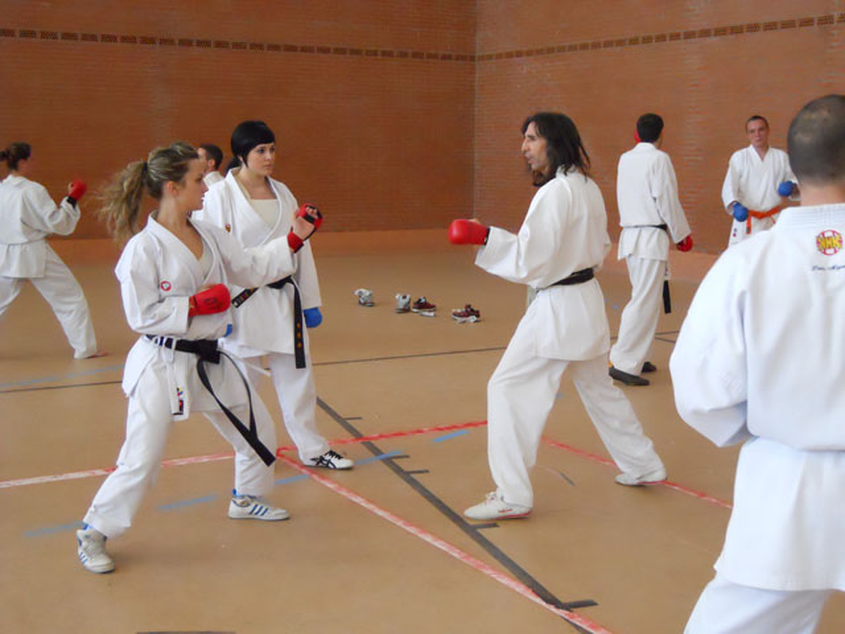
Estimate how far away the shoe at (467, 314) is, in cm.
1056.7
